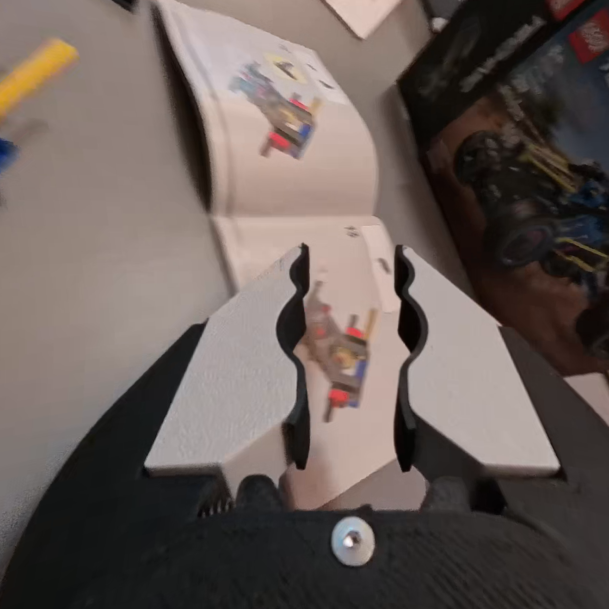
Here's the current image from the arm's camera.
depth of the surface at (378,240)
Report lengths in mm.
Close to 222 millimetres.

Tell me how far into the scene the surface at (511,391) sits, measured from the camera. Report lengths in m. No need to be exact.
Depth: 0.07 metres.

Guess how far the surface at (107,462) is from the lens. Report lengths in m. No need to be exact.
The camera is 0.07 metres from the surface at (107,462).

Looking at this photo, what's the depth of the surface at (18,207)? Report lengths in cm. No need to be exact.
Close to 14 centimetres.

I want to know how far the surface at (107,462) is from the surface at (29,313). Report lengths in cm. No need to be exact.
About 9 centimetres.

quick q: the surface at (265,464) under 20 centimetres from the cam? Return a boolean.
True

